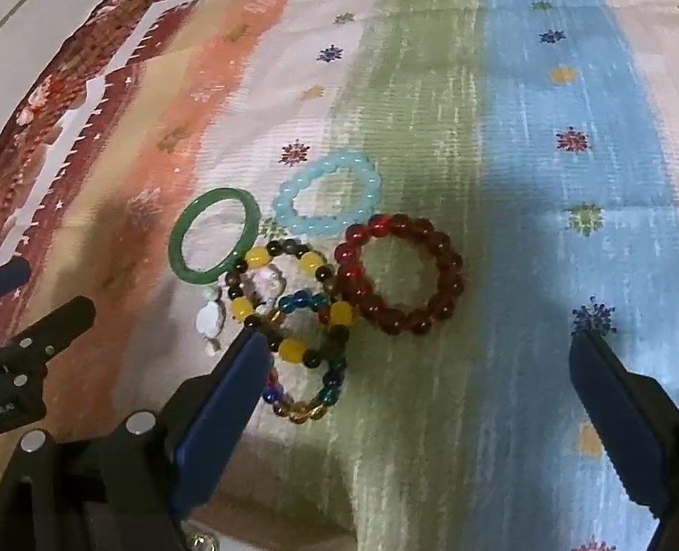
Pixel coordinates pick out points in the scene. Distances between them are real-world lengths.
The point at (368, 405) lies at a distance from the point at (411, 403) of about 21 mm.
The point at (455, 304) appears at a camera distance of 212 mm.
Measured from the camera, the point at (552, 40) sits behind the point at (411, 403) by 69 mm.
